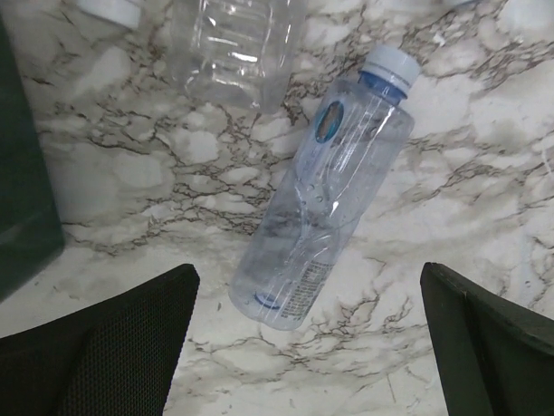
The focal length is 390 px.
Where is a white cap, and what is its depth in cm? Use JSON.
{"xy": [389, 62], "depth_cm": 21.9}
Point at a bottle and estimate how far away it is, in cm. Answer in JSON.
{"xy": [359, 129], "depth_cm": 22.6}
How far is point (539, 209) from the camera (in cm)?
29.6
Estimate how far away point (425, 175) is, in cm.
28.1
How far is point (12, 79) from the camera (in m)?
0.22
